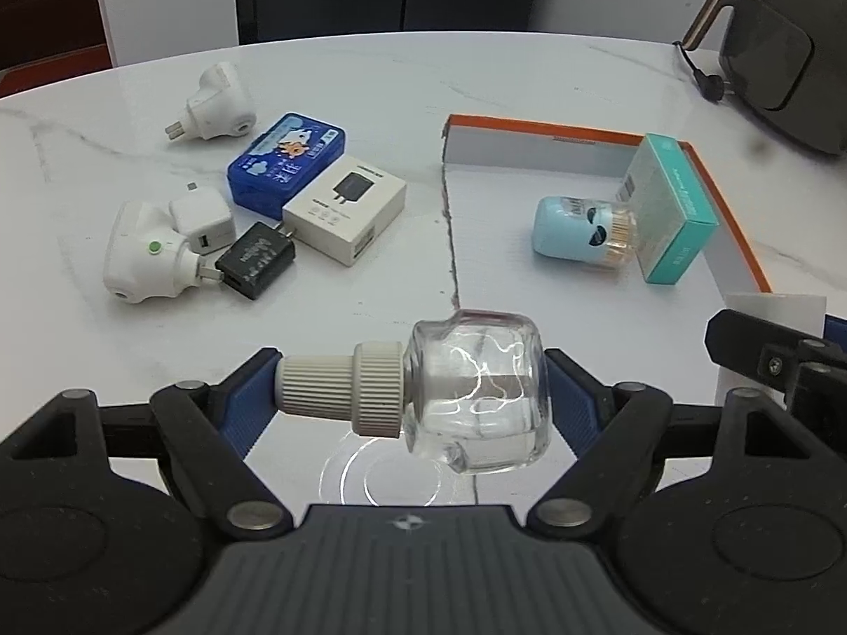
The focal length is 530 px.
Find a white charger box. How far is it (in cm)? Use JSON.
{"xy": [338, 214], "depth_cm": 35.8}
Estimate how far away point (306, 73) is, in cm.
52.7
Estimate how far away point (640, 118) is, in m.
0.545
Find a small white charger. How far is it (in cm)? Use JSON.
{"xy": [221, 107], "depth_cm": 41.2}
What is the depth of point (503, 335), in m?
0.138
